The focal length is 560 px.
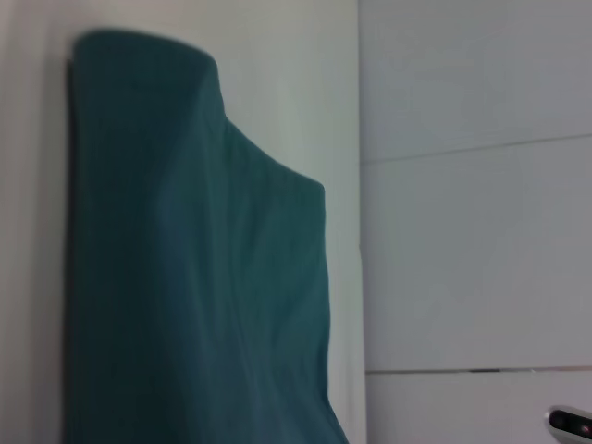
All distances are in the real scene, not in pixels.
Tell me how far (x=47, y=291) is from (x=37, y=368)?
0.079 feet

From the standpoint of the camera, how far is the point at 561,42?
1.006m

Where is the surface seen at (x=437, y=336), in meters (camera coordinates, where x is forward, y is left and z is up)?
(0.883, -0.230, -0.172)

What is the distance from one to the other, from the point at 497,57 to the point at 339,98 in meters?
0.370

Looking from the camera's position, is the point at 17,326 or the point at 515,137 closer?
the point at 17,326

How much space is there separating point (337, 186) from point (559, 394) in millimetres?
434

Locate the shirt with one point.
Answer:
(195, 278)

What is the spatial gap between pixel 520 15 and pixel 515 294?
0.529m

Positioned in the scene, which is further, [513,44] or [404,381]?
[513,44]

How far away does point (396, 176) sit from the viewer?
100.4cm

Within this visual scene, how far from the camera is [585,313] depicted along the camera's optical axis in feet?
2.742

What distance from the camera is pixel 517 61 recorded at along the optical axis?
101.6cm

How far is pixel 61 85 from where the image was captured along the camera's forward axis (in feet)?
0.661

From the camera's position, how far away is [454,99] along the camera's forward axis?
3.367 feet

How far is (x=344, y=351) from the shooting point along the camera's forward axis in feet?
2.314

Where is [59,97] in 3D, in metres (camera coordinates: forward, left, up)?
(0.200, 0.081, 0.045)

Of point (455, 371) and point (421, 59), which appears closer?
point (455, 371)

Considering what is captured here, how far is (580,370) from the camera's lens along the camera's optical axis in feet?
2.661
